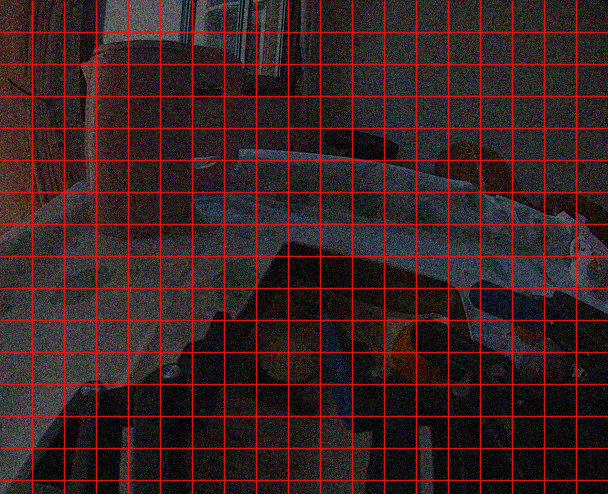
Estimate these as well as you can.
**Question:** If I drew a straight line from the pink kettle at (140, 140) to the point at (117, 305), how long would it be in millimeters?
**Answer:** 162

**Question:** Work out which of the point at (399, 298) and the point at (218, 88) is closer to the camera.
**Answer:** point at (399, 298)

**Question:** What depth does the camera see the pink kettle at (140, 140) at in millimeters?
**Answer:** 225

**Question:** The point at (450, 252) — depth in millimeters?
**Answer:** 329

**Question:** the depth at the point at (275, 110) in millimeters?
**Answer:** 1906

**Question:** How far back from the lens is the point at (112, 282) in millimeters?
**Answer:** 199

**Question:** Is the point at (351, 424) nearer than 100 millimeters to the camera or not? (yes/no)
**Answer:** yes

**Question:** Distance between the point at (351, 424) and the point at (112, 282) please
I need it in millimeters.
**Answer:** 228

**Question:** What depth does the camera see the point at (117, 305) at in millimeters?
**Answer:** 181

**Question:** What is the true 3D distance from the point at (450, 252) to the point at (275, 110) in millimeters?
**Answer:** 1933

